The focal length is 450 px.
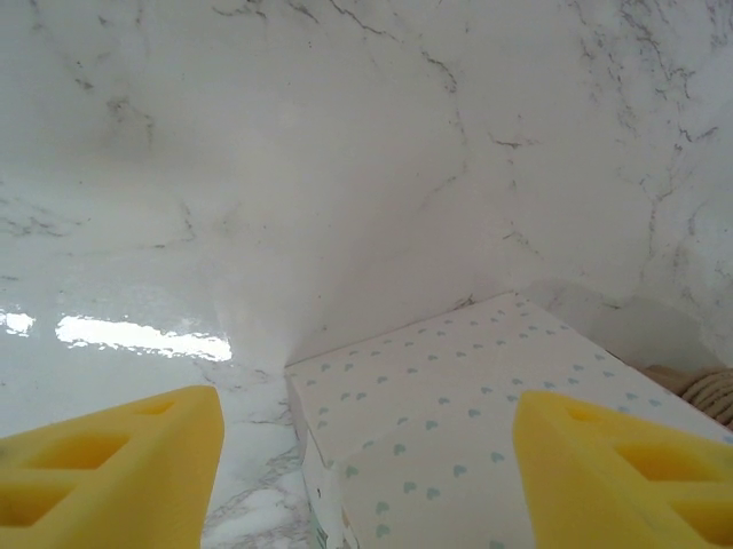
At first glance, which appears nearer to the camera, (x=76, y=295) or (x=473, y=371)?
(x=76, y=295)

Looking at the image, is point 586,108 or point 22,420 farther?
point 586,108

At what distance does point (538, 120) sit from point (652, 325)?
0.561 feet

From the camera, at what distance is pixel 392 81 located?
0.14m

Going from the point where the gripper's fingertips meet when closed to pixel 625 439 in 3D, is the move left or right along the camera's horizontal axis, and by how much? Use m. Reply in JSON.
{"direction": "right", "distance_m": 0.040}

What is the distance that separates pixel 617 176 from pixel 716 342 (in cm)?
19.7

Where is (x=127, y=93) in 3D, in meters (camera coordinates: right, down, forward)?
(-0.063, -0.048, 0.117)

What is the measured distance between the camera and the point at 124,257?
0.13 metres

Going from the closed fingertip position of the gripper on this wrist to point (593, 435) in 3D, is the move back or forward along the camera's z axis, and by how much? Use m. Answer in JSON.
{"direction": "back", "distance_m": 0.024}

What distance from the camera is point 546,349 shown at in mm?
166

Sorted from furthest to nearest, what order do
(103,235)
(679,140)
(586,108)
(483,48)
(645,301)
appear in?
1. (645,301)
2. (679,140)
3. (586,108)
4. (483,48)
5. (103,235)

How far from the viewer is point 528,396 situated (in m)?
0.09

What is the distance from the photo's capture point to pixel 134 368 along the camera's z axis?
0.488ft

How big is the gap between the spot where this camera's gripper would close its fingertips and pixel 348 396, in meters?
0.06

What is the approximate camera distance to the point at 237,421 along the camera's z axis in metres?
0.17

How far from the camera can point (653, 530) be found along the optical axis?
0.05 metres

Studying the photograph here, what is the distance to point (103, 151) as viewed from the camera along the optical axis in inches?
4.73

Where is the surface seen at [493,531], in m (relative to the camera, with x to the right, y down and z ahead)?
(0.032, 0.063, 0.108)

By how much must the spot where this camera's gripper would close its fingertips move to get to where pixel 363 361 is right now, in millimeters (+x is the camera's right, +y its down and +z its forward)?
(-1, 4, 75)

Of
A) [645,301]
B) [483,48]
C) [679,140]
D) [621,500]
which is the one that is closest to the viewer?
[621,500]

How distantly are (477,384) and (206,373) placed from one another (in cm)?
9.6

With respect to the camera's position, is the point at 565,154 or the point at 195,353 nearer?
the point at 195,353

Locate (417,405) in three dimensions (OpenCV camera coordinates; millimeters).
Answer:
(17, 43, 146)

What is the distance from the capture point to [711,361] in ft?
1.07

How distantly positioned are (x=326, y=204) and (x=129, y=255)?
6.4cm

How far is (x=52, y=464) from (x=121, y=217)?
0.08 m

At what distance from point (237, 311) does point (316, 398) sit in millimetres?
41
